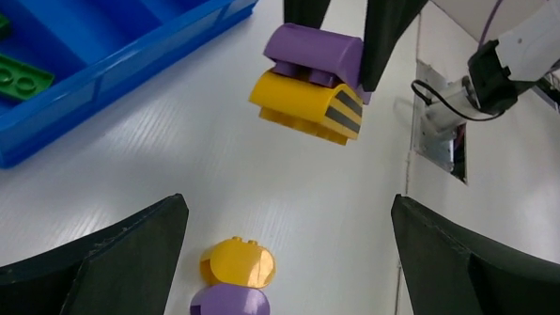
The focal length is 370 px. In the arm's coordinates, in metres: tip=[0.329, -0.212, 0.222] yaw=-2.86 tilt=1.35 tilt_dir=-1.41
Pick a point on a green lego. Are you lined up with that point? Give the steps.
Green lego: at (23, 82)
Going straight down, the gripper lands at: (172, 277)
Gap right in the picture ≈ -0.145 m
Gap up in the picture ≈ 0.143 m
Picture right, in the arm's axes = (cos(yaw), sin(yaw)) = (cos(-2.86), sin(-2.86)) = (-0.961, -0.278)
Picture up, in the arm's axes = (-sin(yaw), cos(yaw)) = (0.278, -0.961)
Move = gap right × picture right + gap up × picture up = -0.145 × (-0.961, -0.278) + 0.143 × (0.278, -0.961) = (0.179, -0.097) m
Target = tip + move = (0.329, -0.212) + (0.179, -0.097) = (0.508, -0.309) m
Distance to move = √(0.179² + (-0.097)²) = 0.204 m
Lined up (within 0.02 m)? 0.204 ≥ 0.02, so no
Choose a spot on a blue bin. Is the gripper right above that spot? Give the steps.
Blue bin: at (103, 35)
Going straight down, the gripper lands at: (172, 277)
Gap right in the picture ≈ -0.102 m
Gap up in the picture ≈ 0.222 m
Picture right, in the arm's axes = (cos(yaw), sin(yaw)) = (cos(-2.86), sin(-2.86)) = (-0.961, -0.278)
Picture up, in the arm's axes = (-sin(yaw), cos(yaw)) = (0.278, -0.961)
Move = gap right × picture right + gap up × picture up = -0.102 × (-0.961, -0.278) + 0.222 × (0.278, -0.961) = (0.160, -0.185) m
Target = tip + move = (0.329, -0.212) + (0.160, -0.185) = (0.489, -0.397) m
Distance to move = √(0.160² + (-0.185)²) = 0.245 m
Lined up (within 0.02 m)? 0.245 ≥ 0.02, so no
